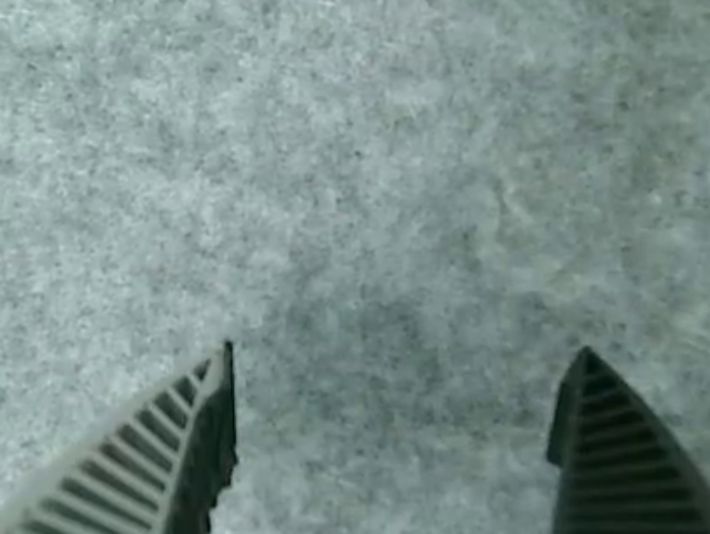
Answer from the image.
1. I'd like the distance from the camera to the spot at pixel x=35, y=175. Round it.
Around 14 centimeters.
2. distance from the spot at pixel x=242, y=182 to the spot at pixel x=494, y=226? Round it.
Around 5 centimeters.
3. Can you measure the spot at pixel x=660, y=391 to the spot at pixel x=324, y=238? Round it.
Around 7 centimeters.
4. For this image, determine the depth of the spot at pixel x=242, y=182. Round it.
Around 15 centimeters.
5. The spot at pixel x=317, y=340: more than 31 centimeters from the lens or not?
No.
6. the spot at pixel x=660, y=391 further than 7 centimeters from cam
Yes.
7. What's the camera's distance to the spot at pixel x=705, y=382? Round it.
Around 15 centimeters.
8. Please determine how far apart the spot at pixel x=705, y=382 and the spot at pixel x=317, y=340 are. Round it.
Around 7 centimeters.
